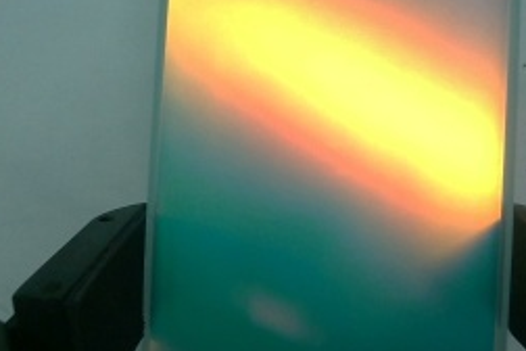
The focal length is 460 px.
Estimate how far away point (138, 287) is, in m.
0.083
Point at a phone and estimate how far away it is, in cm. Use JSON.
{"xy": [332, 201], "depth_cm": 8.3}
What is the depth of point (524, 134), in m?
0.124
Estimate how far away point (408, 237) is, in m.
0.082
